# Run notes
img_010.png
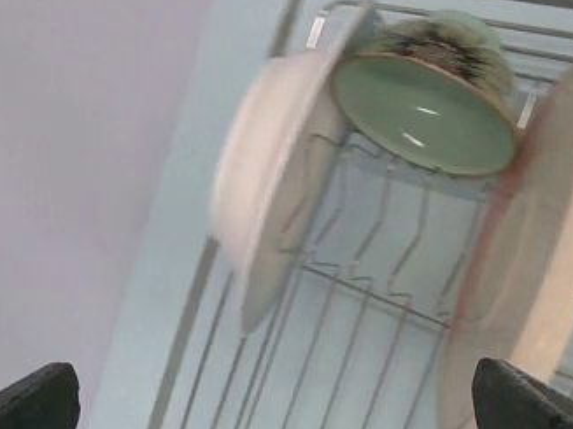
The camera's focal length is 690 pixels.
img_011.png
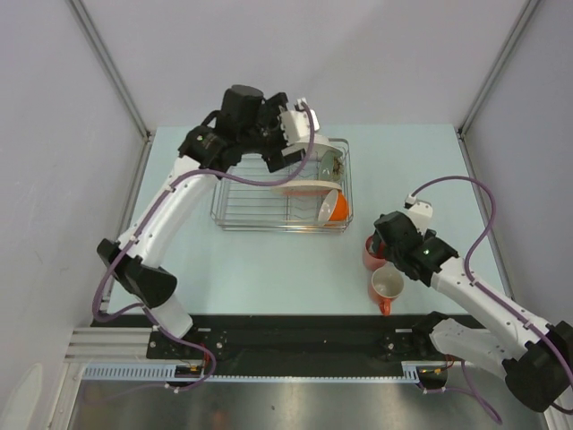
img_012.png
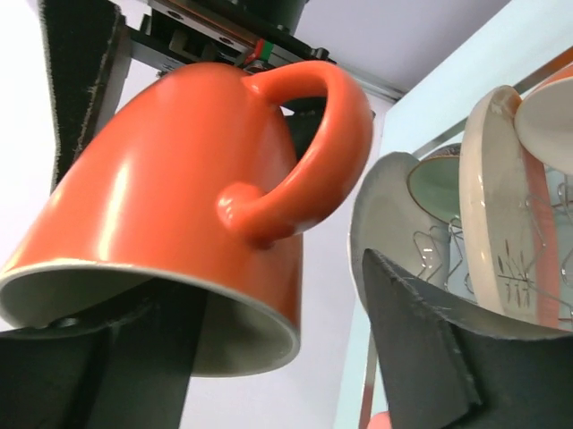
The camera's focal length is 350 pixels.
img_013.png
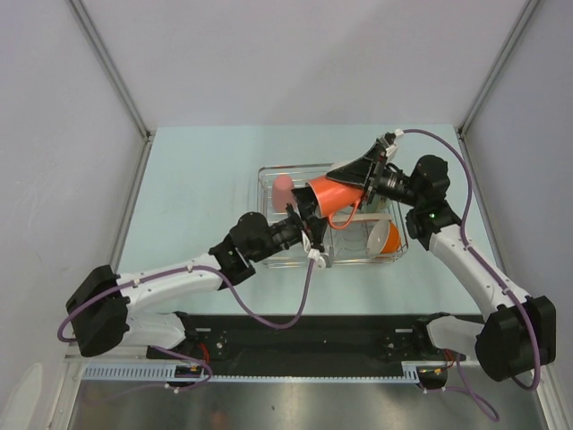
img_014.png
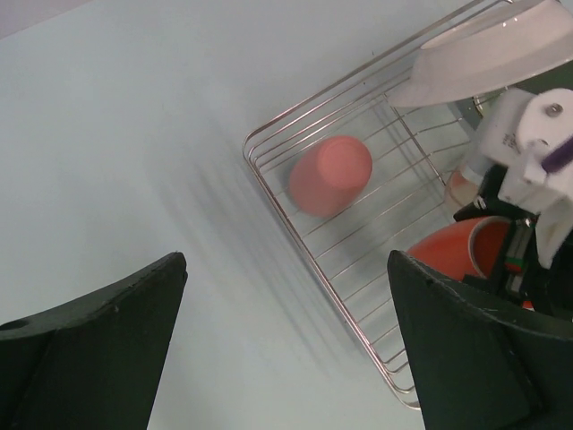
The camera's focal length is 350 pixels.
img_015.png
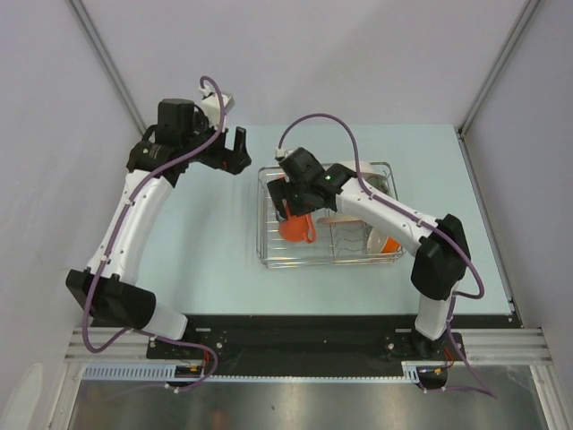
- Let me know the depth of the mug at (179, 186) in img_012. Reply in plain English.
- I'd estimate 0.085 metres.
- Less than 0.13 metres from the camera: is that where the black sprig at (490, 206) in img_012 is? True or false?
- False.
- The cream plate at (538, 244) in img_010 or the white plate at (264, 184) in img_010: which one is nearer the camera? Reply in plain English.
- The cream plate is in front.
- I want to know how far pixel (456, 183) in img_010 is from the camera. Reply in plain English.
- Somewhere near 0.484 metres.
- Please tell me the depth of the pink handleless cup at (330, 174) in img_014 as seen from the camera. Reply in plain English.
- I'd estimate 0.315 metres.
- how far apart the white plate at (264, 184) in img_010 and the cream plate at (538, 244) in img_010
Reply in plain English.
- I get 0.133 metres.
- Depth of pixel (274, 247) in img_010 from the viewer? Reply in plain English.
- 0.444 metres.
